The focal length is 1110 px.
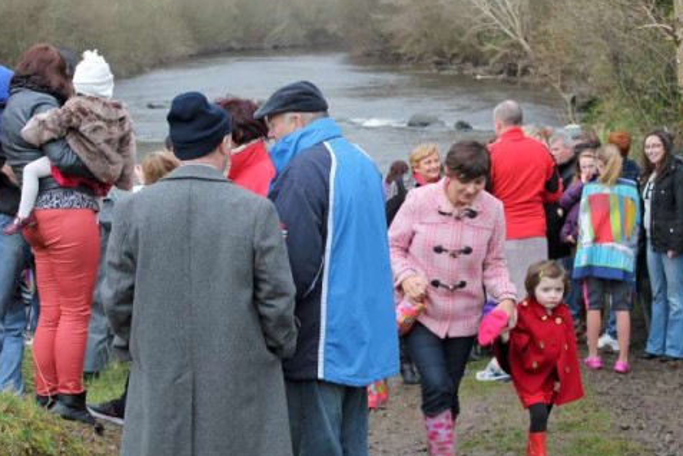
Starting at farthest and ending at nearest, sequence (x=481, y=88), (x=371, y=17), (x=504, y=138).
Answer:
1. (x=371, y=17)
2. (x=481, y=88)
3. (x=504, y=138)

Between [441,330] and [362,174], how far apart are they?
4.70 feet

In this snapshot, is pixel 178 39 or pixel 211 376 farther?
pixel 178 39

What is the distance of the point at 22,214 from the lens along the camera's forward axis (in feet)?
18.1

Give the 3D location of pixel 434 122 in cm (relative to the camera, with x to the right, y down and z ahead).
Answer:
(256, -289, 3059)

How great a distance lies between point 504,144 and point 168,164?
122 inches

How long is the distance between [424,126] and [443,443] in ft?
82.2

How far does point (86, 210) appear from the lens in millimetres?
5667

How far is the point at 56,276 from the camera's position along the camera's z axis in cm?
564

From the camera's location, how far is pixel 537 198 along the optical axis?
8452 millimetres

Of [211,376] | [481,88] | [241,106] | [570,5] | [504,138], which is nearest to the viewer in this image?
[211,376]

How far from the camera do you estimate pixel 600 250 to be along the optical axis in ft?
28.0

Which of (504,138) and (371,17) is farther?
(371,17)

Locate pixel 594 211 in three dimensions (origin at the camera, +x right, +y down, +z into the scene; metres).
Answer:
(1.95, -0.13, 8.55)

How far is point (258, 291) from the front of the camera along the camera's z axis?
3.94m

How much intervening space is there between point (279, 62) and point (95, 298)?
50906 millimetres

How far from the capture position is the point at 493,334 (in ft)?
17.9

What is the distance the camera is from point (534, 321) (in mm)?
5878

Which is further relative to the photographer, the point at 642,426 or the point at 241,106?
the point at 642,426

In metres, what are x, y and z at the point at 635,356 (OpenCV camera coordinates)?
(2.35, 1.03, 8.88)

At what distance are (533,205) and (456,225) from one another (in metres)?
2.89

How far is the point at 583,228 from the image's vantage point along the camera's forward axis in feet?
28.2

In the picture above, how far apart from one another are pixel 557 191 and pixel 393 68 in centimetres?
4466
